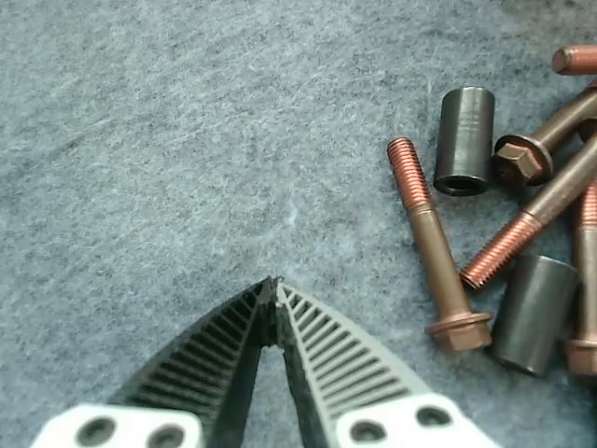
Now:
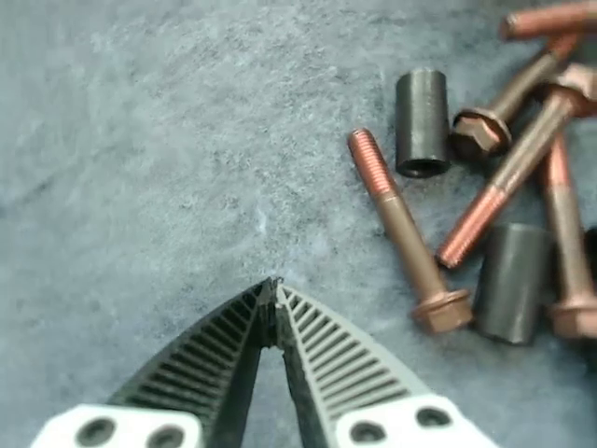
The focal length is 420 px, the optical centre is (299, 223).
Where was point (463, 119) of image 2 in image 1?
[507, 143]
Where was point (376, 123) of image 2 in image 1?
[417, 134]
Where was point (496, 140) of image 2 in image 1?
[539, 169]
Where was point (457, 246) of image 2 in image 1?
[484, 269]
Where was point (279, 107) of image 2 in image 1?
[322, 103]
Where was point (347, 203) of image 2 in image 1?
[380, 209]
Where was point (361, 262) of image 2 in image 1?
[386, 270]
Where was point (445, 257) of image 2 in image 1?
[471, 277]
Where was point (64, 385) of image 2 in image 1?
[68, 350]
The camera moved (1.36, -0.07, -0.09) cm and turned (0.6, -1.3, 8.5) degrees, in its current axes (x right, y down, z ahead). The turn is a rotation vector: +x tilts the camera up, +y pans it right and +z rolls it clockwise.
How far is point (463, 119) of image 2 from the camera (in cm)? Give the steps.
Match in image 1: (507, 143)
Lens distortion: small
With the camera's turn undone = (507, 143) rotated by (-0.6, 1.3, -8.5) degrees = (504, 116)
Disparity in x = 504 − 463 = 41 px
Pixels from centre = 504 − 299 = 205 px
Depth = (focal length × move right − pixels from centre × move ahead) / disparity = (420 × 1.36 − 205 × (-0.09)) / 41 = (571.2 − (-18.45)) / 41 = 589.65 / 41 = 14.4 cm
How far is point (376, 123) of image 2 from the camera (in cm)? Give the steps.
Match in image 1: (417, 134)
Lens distortion: small
With the camera's turn undone = (417, 134) rotated by (-0.6, 1.3, -8.5) degrees = (413, 121)
Disparity in x = 413 − 376 = 37 px
Pixels from centre = 413 − 299 = 114 px
Depth = (focal length × move right − pixels from centre × move ahead) / disparity = (420 × 1.36 − 114 × (-0.09)) / 37 = (571.2 − (-10.26)) / 37 = 581.46 / 37 = 15.7 cm
